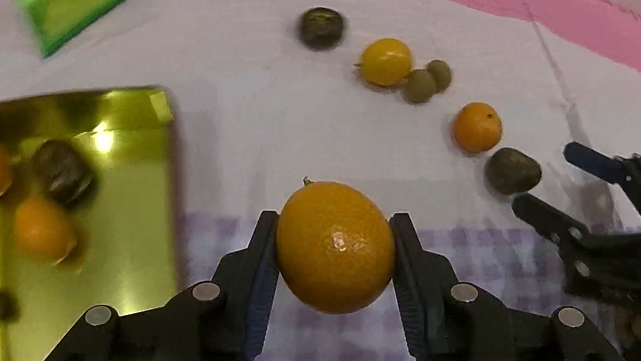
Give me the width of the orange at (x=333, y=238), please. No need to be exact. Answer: I'd put it at 3 centimeters.
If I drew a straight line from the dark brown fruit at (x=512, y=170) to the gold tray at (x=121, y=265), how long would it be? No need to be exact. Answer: Best guess: 27 centimeters.
